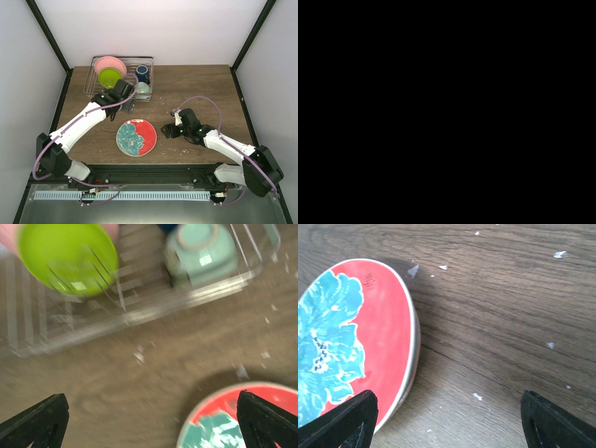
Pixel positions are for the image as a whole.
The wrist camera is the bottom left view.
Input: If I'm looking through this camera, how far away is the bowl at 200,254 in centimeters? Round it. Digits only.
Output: 24
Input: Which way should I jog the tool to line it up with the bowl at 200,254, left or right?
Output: right
